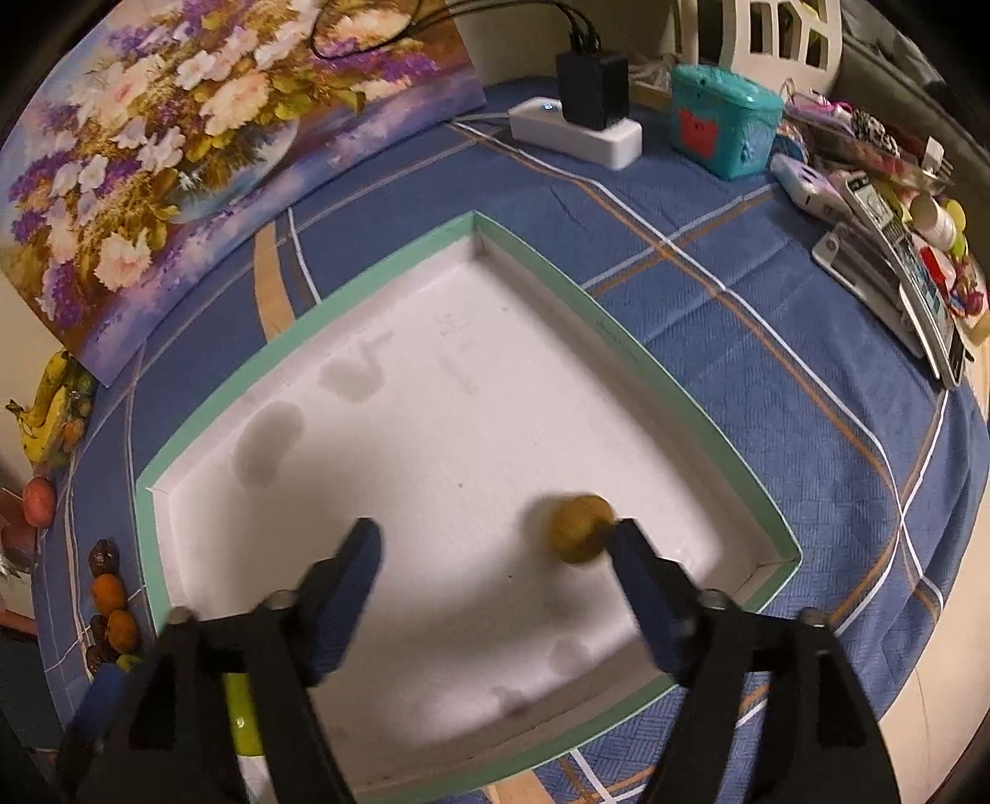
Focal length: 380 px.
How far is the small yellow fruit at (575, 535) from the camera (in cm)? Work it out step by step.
True size ≈ 2.7 cm
Opposite edges: (565, 563), (592, 494)
Size in pixels = √((592 − 565)² + (563 − 494)²) = 74 px
Depth = focal length × true size / size in pixels = 380 × 2.7 / 74 = 13.9 cm
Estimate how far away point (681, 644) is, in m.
0.06
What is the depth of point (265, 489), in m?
0.18
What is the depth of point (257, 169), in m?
0.27
